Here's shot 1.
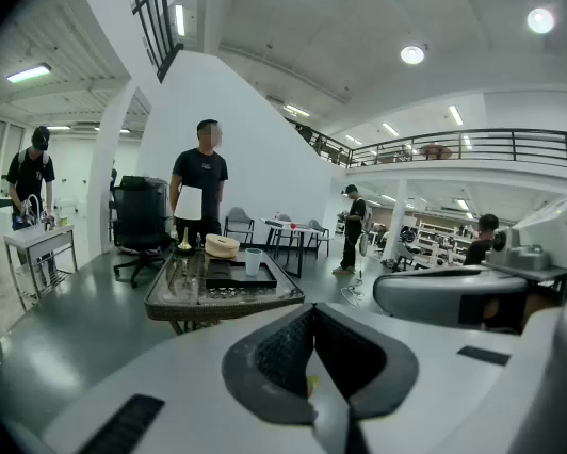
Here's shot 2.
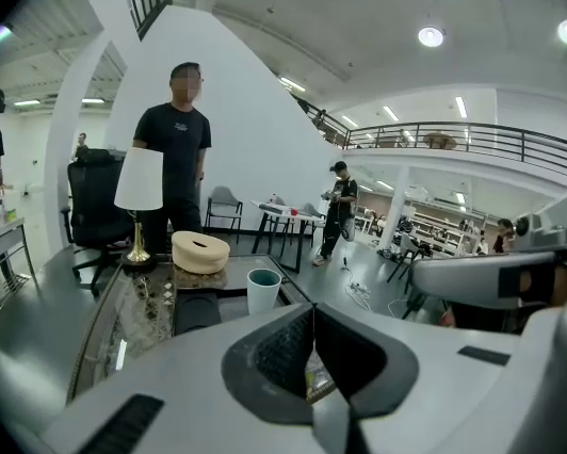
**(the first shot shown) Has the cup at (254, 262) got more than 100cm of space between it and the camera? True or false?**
false

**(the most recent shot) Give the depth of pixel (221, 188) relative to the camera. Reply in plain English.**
Pixel (221, 188) sits about 245cm away.

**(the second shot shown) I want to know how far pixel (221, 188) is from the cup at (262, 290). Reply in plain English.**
roughly 241cm

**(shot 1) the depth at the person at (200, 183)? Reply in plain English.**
The depth is 136cm.

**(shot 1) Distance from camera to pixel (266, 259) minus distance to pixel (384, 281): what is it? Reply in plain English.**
by 97cm

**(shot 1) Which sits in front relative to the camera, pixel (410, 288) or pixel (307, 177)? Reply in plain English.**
pixel (410, 288)

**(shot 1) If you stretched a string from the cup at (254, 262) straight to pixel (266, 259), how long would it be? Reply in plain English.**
Around 32cm, point to point.

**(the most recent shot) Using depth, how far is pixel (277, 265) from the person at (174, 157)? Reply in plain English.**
About 88cm apart.

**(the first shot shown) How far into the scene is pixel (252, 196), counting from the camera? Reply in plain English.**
311cm from the camera.

